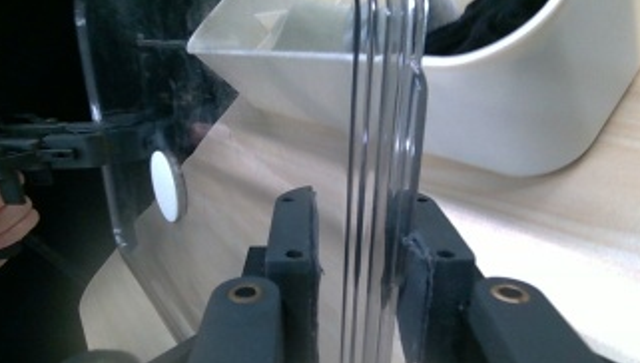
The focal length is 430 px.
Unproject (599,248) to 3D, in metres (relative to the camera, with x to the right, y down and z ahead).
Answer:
(0.099, 0.024, 0.153)

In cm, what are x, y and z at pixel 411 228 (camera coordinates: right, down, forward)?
(1.8, 0.9, 8.7)

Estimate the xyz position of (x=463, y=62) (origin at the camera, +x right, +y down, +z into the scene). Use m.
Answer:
(0.044, -0.036, 0.135)

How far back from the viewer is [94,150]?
0.307m

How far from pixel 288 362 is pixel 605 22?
0.150m

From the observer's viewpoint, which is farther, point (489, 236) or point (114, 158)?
point (114, 158)

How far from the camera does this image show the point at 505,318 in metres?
0.063

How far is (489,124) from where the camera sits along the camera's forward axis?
162mm

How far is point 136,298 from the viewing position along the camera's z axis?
1.054ft

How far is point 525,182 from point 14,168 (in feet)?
1.062

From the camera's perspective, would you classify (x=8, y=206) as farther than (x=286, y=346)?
Yes

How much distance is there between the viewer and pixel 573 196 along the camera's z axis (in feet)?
0.555

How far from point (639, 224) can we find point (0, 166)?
36.2 centimetres

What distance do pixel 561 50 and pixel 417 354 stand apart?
0.110 m

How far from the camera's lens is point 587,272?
0.495 ft

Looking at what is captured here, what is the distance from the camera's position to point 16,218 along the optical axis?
340mm

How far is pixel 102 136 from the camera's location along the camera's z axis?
0.312 metres

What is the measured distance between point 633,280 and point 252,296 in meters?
0.135

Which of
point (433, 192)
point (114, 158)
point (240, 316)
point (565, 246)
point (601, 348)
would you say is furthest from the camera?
point (114, 158)

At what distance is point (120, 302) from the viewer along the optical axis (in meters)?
0.330

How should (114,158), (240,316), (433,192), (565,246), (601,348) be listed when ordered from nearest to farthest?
(240,316)
(601,348)
(565,246)
(433,192)
(114,158)

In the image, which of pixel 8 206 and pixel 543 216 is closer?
pixel 543 216

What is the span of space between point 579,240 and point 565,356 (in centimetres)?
12.2
